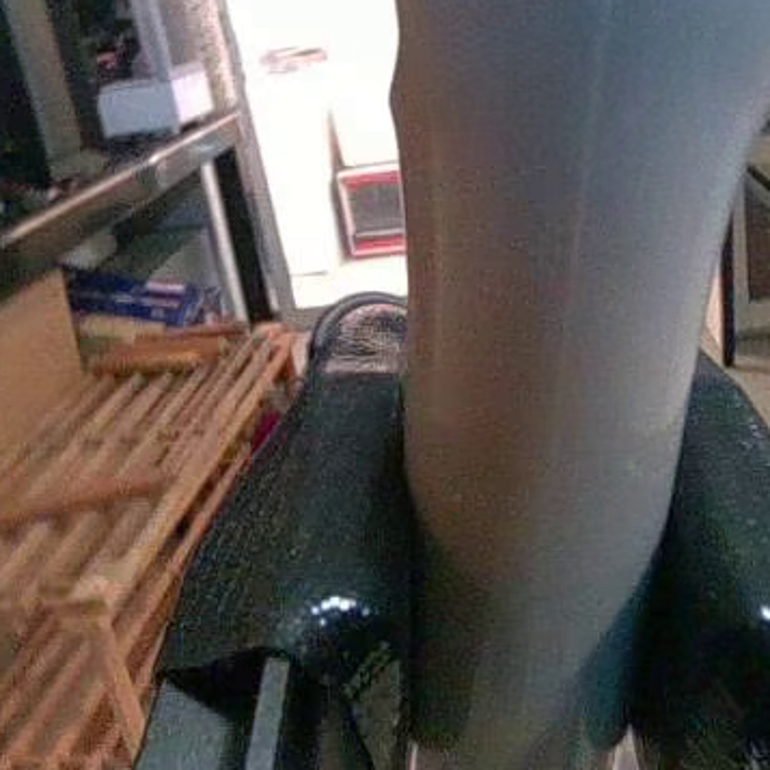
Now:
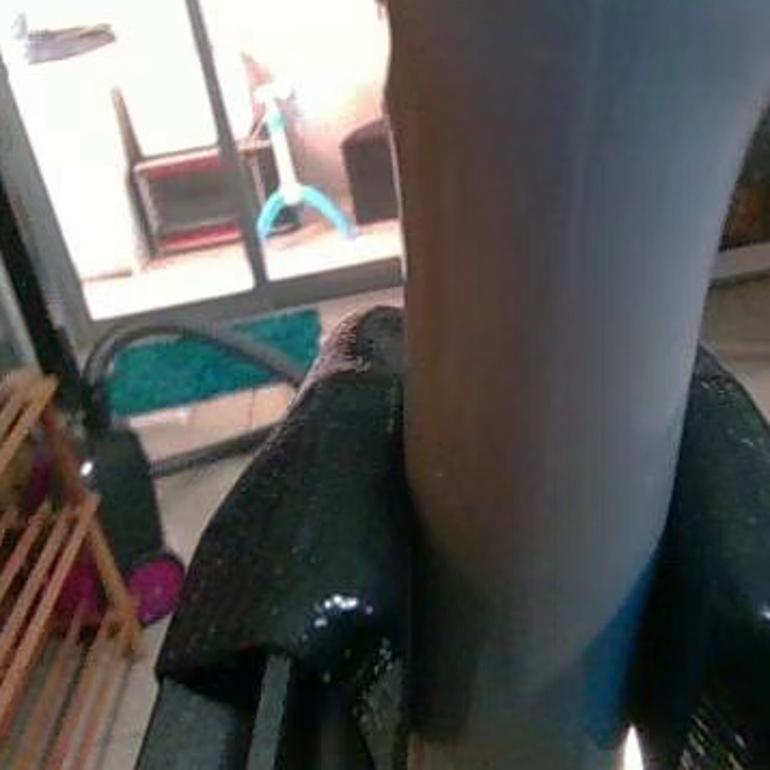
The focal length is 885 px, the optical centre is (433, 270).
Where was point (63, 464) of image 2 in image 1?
hidden
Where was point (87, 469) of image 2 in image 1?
hidden
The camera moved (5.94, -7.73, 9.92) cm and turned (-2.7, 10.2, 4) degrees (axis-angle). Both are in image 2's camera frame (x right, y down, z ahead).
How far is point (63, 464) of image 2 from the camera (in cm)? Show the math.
Same point in image 1: hidden, so can't triangulate
Estimated depth ≈ 103.1 cm
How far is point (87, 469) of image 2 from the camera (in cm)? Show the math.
Same point in image 1: hidden, so can't triangulate
Estimated depth ≈ 111.2 cm
